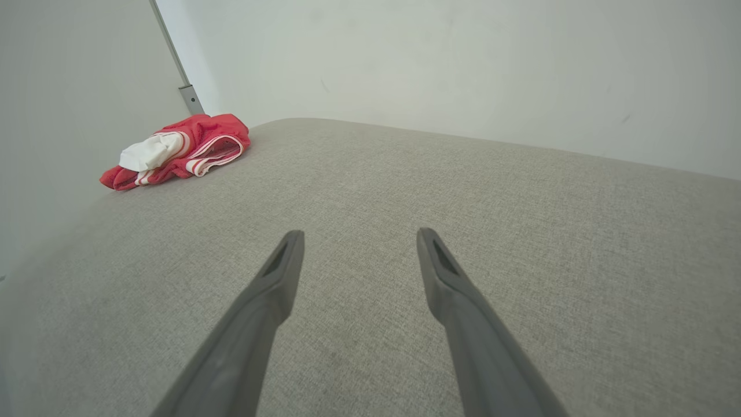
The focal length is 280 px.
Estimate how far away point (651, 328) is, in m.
0.13
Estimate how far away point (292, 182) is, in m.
0.29
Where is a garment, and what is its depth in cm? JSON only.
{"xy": [215, 139], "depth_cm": 36.4}
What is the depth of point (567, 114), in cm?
42.5
